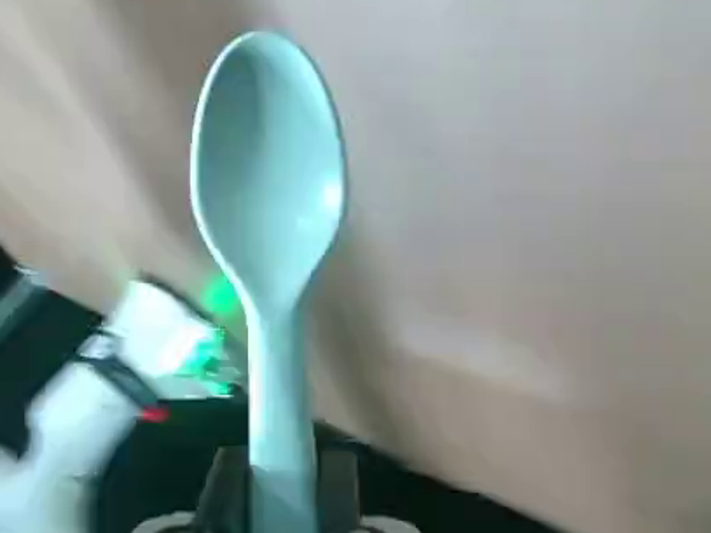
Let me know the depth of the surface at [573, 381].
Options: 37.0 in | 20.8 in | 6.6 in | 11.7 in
20.8 in
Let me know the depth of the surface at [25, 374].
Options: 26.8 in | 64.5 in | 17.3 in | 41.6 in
41.6 in
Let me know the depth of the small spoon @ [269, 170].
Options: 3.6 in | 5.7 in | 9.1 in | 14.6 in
5.7 in
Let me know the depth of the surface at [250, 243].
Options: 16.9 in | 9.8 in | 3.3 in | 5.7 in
5.7 in
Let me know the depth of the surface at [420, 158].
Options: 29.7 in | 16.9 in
16.9 in
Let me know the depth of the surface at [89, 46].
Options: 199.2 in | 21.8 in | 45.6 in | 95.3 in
21.8 in
